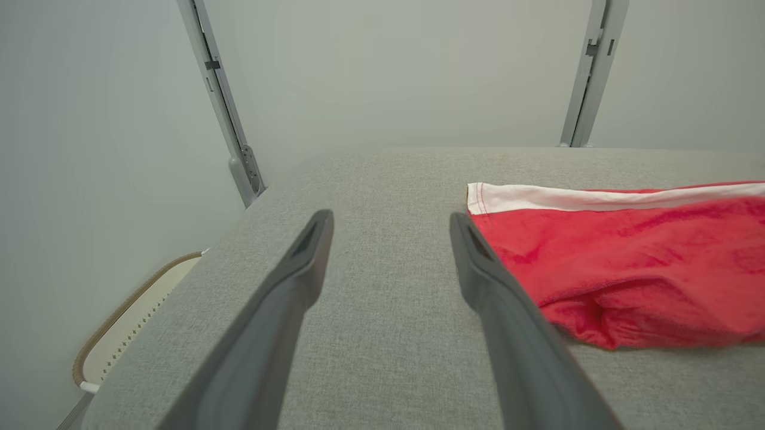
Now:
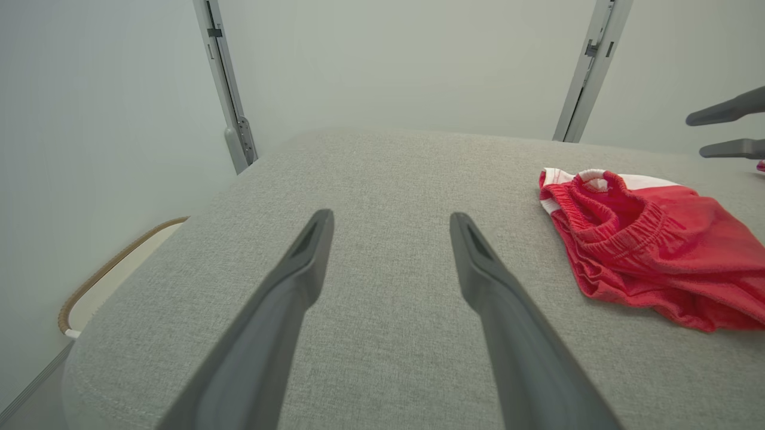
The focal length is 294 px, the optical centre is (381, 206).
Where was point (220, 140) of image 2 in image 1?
[224, 170]
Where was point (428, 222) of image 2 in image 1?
[447, 252]
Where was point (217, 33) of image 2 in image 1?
[215, 65]
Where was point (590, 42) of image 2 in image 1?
[590, 41]
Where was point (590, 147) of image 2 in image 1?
[604, 152]
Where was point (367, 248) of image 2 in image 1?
[384, 287]
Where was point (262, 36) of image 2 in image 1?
[259, 65]
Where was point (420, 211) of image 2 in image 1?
[436, 240]
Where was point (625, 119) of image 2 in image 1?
[633, 115]
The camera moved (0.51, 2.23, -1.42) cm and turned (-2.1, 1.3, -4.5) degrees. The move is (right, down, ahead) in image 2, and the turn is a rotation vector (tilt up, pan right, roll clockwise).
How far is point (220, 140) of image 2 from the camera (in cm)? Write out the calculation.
In image 1: (224, 170)
Lens distortion: small
With the camera's turn undone = (224, 170) rotated by (2.1, -1.3, 4.5) degrees = (218, 146)
Parallax in y = 146 − 140 = 6 px, too small to triangulate
Depth by eye ≈ 82.6 cm
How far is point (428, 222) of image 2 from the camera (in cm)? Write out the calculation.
In image 1: (447, 252)
Lens distortion: small
With the camera's turn undone = (447, 252) rotated by (2.1, -1.3, 4.5) degrees = (436, 246)
Parallax in y = 246 − 222 = 24 px
Pixels from centre = 246 − 206 = 40 px
Depth = (focal length × move down − pixels from centre × move ahead) ÷ parallax = (294 × 2.23 − 40 × (-1.42)) ÷ 24 = (655.62 − (-56.8)) ÷ 24 = 712.42 ÷ 24 = 29.7 cm
